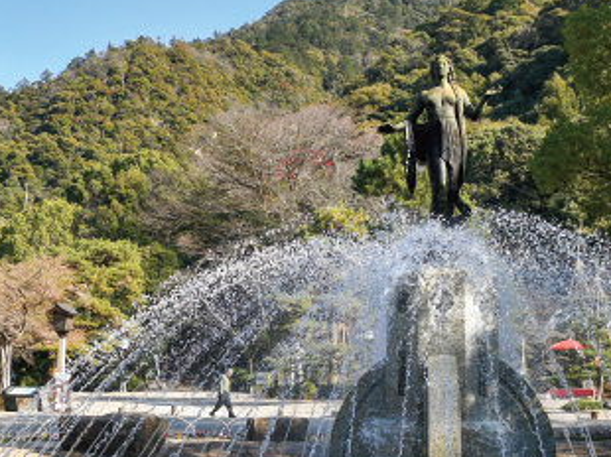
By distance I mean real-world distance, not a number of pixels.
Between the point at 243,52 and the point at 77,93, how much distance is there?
14933 millimetres

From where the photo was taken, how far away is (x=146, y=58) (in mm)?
69303

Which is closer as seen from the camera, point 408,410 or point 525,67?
point 408,410

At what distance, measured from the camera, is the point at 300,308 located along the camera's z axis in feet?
90.6

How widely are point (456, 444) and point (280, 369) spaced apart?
2272 centimetres

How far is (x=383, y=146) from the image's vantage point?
37.3 m

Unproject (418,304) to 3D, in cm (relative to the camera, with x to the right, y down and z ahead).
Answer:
(109, 73, 881)

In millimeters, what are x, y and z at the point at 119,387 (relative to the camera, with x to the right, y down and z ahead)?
(-7396, 6379, 38453)

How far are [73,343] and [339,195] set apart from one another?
10.8m

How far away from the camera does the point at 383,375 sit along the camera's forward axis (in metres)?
8.85

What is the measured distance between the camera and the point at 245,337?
34498 mm

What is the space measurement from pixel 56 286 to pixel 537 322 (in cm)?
1690

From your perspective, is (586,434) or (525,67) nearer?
(586,434)

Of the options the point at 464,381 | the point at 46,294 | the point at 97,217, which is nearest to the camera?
the point at 464,381

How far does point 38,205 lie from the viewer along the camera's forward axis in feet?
166

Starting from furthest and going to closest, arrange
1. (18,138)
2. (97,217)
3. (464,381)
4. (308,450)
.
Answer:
1. (18,138)
2. (97,217)
3. (308,450)
4. (464,381)

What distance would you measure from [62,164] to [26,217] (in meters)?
17.3

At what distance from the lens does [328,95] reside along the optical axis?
67.2 metres

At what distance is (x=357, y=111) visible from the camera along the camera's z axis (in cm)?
5343

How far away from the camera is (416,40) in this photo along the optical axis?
240ft

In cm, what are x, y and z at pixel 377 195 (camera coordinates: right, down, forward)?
(263, -118, 3336)

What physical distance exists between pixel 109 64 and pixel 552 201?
44574 millimetres

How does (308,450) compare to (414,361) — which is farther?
(308,450)
